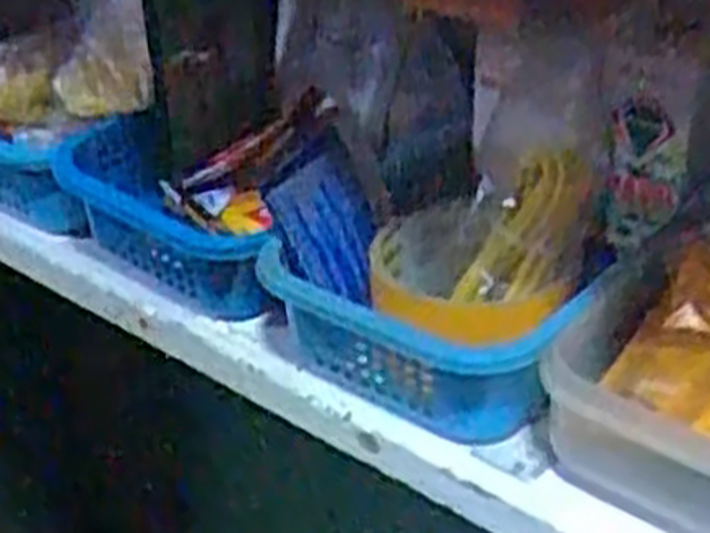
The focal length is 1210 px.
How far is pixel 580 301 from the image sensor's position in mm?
455

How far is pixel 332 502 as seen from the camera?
44.58 inches

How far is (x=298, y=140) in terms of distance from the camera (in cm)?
59.0

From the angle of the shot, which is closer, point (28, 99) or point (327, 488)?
point (28, 99)

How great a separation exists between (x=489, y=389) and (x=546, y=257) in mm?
65

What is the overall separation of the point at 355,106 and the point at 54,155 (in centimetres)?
14.1

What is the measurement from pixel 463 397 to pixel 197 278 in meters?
0.15

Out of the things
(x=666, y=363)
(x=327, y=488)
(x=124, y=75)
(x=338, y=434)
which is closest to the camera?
(x=666, y=363)

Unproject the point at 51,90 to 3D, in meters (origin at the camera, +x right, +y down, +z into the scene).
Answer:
(-0.155, -0.090, 0.613)

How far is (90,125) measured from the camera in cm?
59.5

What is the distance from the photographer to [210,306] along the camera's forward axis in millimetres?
550

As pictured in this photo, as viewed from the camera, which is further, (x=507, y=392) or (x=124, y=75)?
(x=124, y=75)

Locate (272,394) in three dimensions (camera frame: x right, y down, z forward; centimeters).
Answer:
(-3.5, 5.4, 51.2)

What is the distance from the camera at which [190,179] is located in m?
0.59

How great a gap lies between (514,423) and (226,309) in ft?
0.48

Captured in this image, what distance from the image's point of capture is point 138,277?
22.07 inches

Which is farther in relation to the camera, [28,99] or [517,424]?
[28,99]

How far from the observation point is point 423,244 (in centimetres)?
52.8

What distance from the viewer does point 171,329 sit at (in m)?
0.54

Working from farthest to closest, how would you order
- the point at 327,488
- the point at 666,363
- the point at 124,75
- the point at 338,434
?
the point at 327,488, the point at 124,75, the point at 338,434, the point at 666,363

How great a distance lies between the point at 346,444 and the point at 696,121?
19.5 cm

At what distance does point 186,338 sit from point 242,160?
9.9 centimetres

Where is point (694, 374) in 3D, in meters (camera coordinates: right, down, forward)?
(0.117, 0.038, 0.435)
